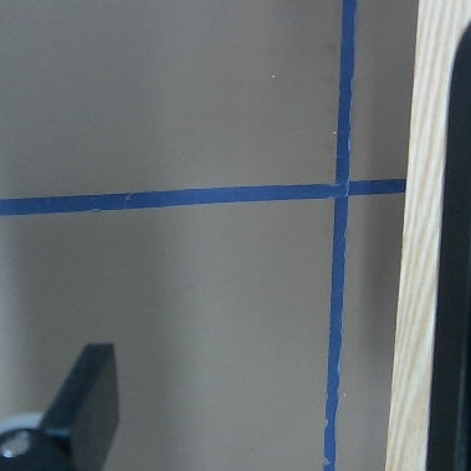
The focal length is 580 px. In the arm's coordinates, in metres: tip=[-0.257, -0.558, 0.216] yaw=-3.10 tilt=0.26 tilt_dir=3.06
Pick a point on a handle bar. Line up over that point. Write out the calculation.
Handle bar: pixel (461, 231)
Going straight down, the gripper lands at: (185, 203)
Gap right in the image ≈ 0.028 m
Gap up in the image ≈ 0.042 m (measured in the arm's xy plane; from this camera angle, the point appears below the landing spot)
Image right, in the arm's axes = (cos(yaw), sin(yaw)) = (cos(-3.10), sin(-3.10)) = (-0.999, -0.042)
Image up, in the arm's axes = (-sin(yaw), cos(yaw)) = (0.042, -0.999)
Move = gap right * image right + gap up * image up = 0.028 * (-0.999, -0.042) + 0.042 * (0.042, -0.999) = (-0.026, -0.043) m
Target = tip + move = (-0.257, -0.558) + (-0.026, -0.043) = (-0.283, -0.601) m
Distance to move = sqrt((-0.026)^2 + (-0.043)^2) = 0.050 m
Lined up already (within 0.02 m)? 0.050 >= 0.02, so no
